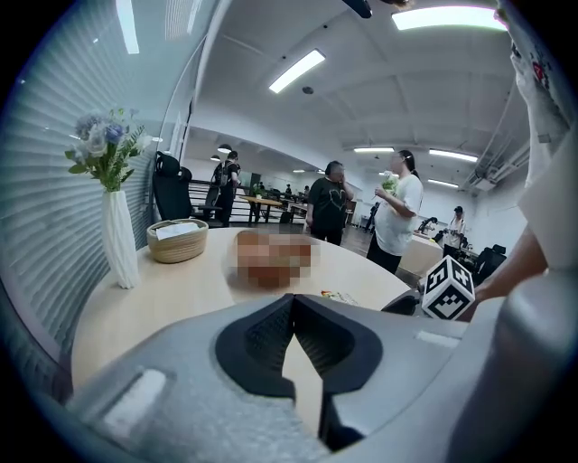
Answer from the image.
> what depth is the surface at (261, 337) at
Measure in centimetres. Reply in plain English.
Along the camera's viewing axis, the surface at (261, 337) is 6.5 cm out.
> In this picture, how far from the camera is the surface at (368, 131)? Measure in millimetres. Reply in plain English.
The depth of the surface at (368, 131) is 3378 mm.
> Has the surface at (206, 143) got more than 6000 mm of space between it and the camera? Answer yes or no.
no
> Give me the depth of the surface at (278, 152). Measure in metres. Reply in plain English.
From the lens, the surface at (278, 152) is about 3.500 m away.
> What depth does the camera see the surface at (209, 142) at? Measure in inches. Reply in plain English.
In this image, the depth of the surface at (209, 142) is roughly 117.5 in.
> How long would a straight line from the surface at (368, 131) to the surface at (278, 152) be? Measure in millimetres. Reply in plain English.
The surface at (278, 152) lies at a distance from the surface at (368, 131) of about 2884 mm.
